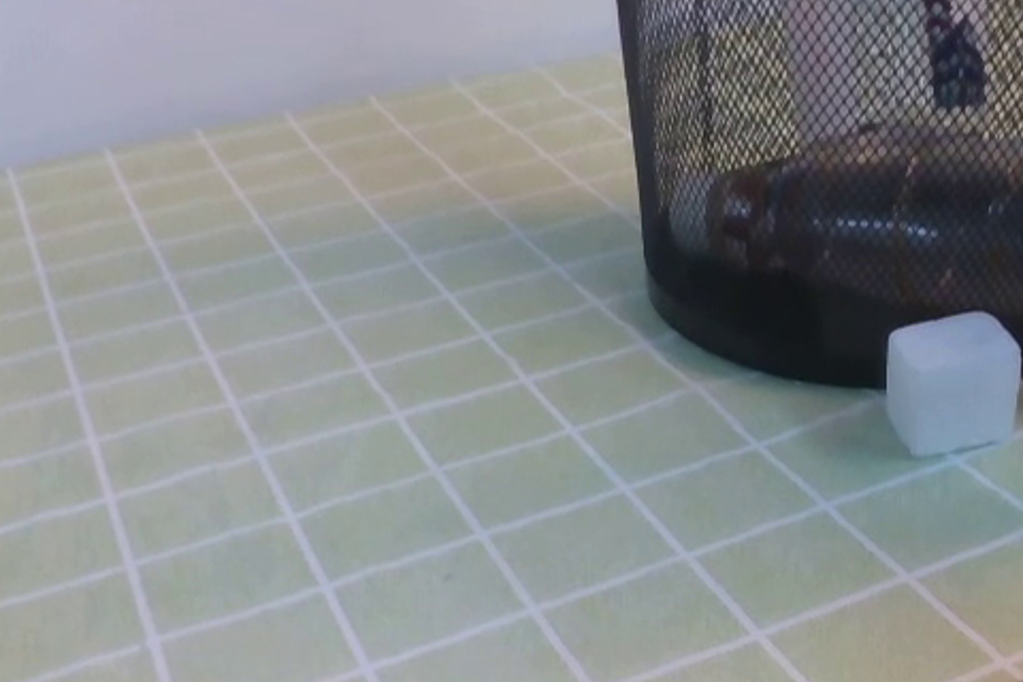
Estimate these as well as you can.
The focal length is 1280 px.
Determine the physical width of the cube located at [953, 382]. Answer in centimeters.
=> Around 3.9 centimeters
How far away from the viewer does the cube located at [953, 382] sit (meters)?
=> Around 0.379 meters
